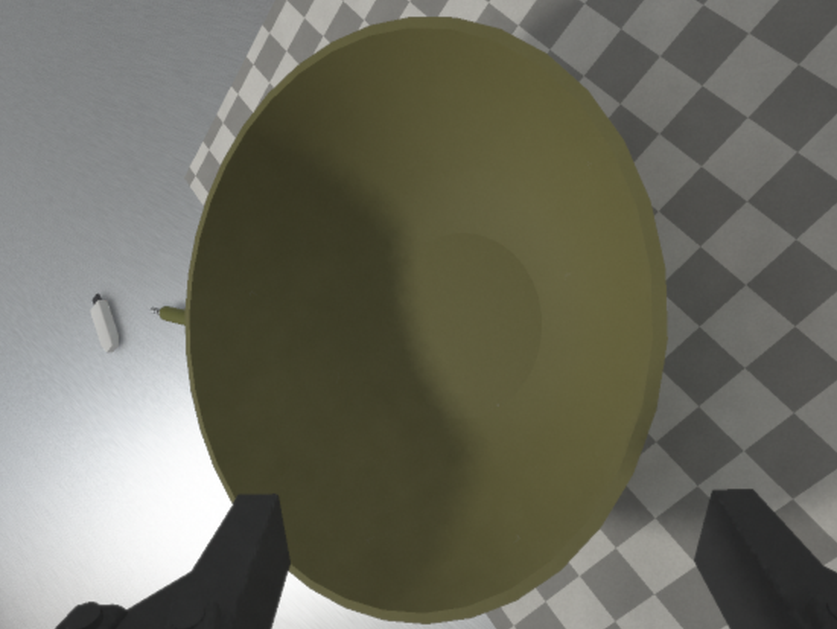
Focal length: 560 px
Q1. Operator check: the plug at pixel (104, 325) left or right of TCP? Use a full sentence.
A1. For alignment with the plug at pixel (104, 325), the direction of travel is left.

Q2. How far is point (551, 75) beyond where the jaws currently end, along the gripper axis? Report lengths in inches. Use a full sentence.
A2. Ignoring sideways offset, point (551, 75) is ahead of the fingertips along the gripper's axis by 2.5 in.

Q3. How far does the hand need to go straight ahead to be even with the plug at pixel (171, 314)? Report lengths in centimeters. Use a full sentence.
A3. Looking down the gripper's axis, the fingertips are behind the plug at pixel (171, 314) by 20.1 cm.

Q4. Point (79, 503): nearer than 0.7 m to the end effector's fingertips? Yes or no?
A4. yes

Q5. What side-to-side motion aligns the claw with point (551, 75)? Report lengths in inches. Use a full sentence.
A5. The horizontal offset in the image from the tool tip to point (551, 75) is 0.6 in right.

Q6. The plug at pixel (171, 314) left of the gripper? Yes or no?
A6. yes

